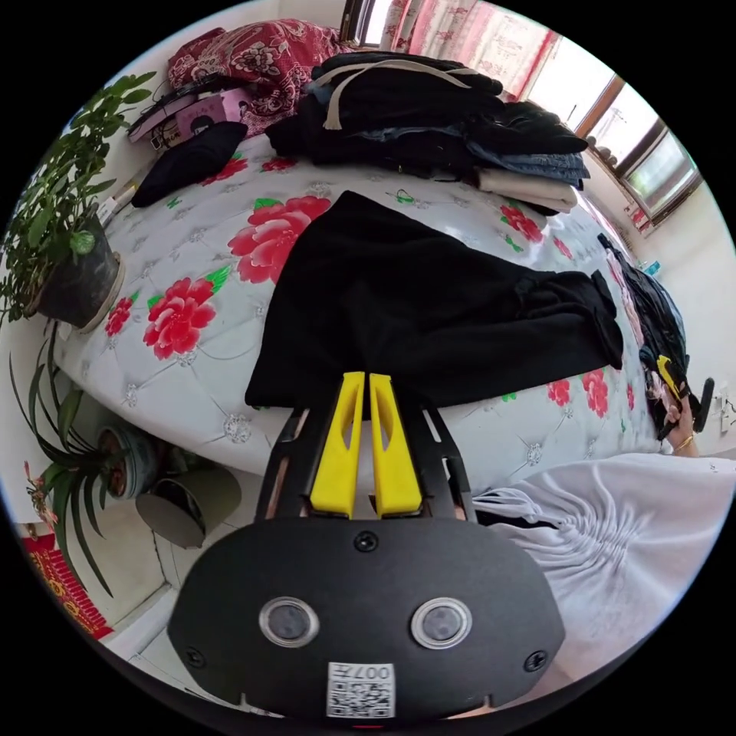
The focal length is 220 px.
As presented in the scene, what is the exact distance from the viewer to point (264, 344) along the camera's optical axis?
0.28 m

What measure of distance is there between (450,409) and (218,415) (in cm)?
32.1

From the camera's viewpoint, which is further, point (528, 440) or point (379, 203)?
point (379, 203)

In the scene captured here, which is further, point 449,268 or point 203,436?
point 449,268

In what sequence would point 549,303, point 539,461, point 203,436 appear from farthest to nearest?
point 549,303
point 539,461
point 203,436

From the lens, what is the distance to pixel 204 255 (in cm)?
30.1

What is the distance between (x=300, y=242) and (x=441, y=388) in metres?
0.33

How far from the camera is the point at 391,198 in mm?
388

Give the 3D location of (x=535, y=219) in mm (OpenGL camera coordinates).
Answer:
(575, 536, -498)

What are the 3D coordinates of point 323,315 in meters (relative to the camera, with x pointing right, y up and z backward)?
(-0.068, 0.086, -0.305)

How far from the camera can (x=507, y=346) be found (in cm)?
32.0

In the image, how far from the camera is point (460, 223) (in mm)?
404

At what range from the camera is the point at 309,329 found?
298 mm

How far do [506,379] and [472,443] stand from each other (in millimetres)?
124

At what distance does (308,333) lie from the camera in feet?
0.97

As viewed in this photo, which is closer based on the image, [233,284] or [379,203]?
[233,284]

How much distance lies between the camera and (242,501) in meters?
1.05

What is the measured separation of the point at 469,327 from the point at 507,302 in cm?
12.1

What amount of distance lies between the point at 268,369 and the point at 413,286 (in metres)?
0.25

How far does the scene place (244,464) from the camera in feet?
0.82

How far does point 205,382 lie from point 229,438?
0.09 meters

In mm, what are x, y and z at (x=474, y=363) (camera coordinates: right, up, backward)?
(158, 17, -304)

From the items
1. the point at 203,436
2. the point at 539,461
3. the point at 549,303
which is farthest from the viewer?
the point at 549,303
